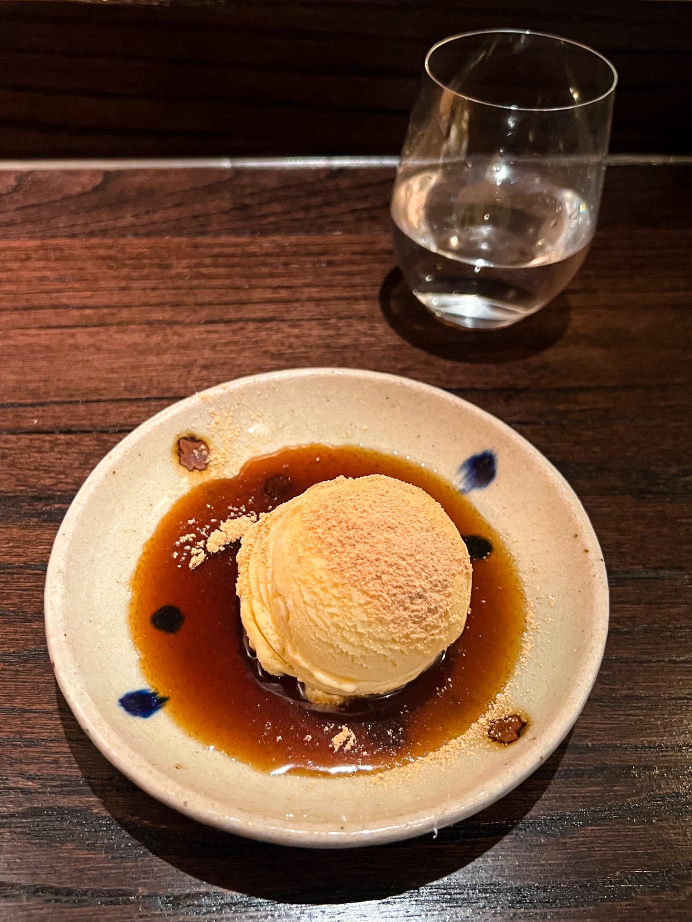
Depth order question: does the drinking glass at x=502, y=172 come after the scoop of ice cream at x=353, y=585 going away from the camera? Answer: yep
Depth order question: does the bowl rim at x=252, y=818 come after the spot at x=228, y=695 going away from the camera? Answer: nope
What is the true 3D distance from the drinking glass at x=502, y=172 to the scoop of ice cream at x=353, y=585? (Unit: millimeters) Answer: 184
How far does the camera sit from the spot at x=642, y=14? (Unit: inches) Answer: 15.5
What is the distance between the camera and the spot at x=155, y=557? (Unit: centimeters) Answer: 28.1
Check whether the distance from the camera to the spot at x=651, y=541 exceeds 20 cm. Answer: yep
